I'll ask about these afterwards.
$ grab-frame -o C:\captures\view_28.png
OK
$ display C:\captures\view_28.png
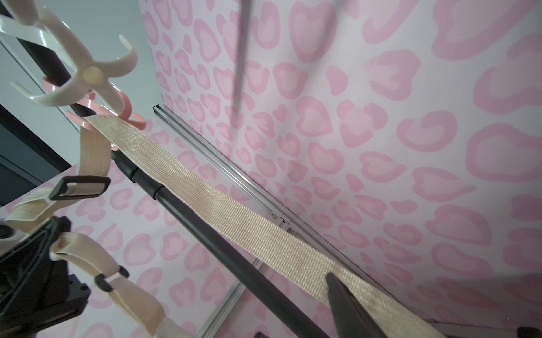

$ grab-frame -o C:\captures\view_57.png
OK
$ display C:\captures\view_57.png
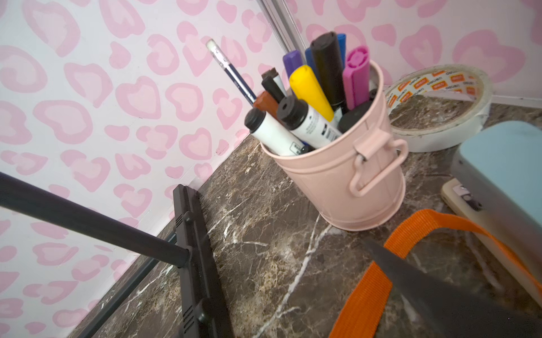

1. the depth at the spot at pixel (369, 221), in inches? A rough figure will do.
6 inches.
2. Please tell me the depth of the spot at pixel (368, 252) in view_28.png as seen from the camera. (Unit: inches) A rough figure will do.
17 inches.
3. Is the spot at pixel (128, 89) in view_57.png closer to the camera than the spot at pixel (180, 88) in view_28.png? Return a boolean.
True
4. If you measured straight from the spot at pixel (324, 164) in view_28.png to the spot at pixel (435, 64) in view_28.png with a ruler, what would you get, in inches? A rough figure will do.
8 inches.
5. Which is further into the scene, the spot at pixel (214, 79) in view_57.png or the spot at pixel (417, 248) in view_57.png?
The spot at pixel (214, 79) in view_57.png.
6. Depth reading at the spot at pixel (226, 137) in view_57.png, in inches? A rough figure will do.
17 inches.
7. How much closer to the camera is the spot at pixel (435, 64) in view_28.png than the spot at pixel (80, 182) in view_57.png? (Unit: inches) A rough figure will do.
7 inches.
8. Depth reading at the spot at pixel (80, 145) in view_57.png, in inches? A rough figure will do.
14 inches.
